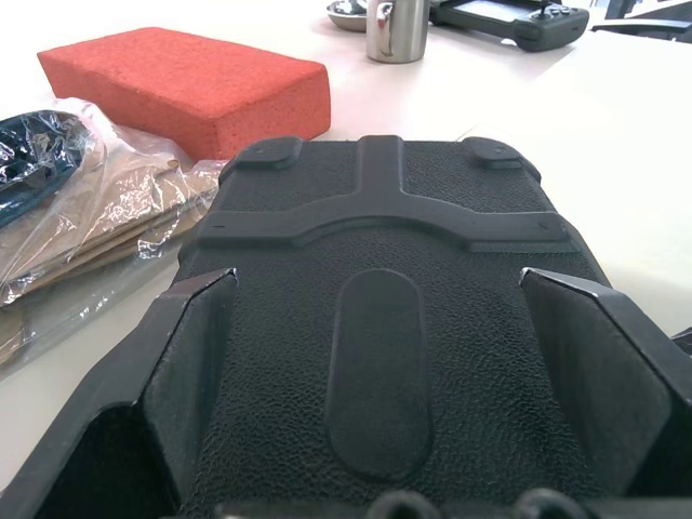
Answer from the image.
Need the closer of the surface at (x=224, y=180) and the surface at (x=279, y=473) to the camera. The nearer one is the surface at (x=279, y=473).
What's the distance from my viewpoint to the surface at (x=279, y=309) (mm)? Roughly is fine. Somewhere near 115 mm.
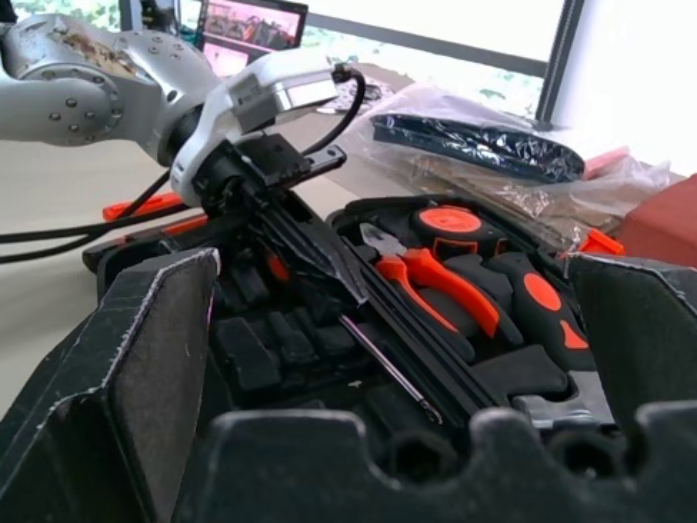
Need the closer of the surface at (x=637, y=169) and the surface at (x=299, y=96) to the camera. The nearer one is the surface at (x=299, y=96).
What's the distance from my viewpoint to the surface at (x=42, y=323) (mm)? Roughly is fine. Somewhere near 319 mm.
